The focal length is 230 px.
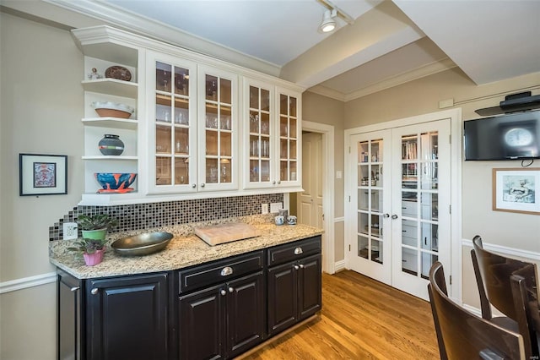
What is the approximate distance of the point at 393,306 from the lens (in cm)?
257

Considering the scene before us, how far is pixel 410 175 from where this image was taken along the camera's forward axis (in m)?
2.83

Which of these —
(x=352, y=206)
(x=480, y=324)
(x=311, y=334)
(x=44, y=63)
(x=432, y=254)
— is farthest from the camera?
(x=352, y=206)

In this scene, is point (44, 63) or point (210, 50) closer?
point (44, 63)

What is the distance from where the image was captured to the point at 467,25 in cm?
139

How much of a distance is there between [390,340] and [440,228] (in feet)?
4.46

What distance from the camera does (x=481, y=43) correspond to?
157 cm

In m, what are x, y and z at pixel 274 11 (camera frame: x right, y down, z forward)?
(0.04, -1.31, 1.76)

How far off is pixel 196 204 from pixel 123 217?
0.59 m

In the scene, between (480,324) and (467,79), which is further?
(467,79)

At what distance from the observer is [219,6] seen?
5.58 ft

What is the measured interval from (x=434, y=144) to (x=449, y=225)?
0.93m

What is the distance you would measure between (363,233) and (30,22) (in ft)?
13.1

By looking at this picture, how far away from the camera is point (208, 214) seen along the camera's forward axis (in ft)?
7.36

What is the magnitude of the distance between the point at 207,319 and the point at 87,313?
0.72m

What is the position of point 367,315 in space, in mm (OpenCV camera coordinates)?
(1036, 1440, 2400)

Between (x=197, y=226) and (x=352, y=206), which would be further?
(x=352, y=206)

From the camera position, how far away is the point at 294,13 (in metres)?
1.79

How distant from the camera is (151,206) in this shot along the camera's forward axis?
195 cm

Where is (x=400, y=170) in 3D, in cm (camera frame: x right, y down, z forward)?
(168, -12, 290)

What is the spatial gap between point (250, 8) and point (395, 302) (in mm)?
3316

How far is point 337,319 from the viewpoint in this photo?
92.1 inches

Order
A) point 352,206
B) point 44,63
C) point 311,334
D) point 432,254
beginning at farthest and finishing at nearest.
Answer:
point 352,206 > point 432,254 > point 311,334 > point 44,63
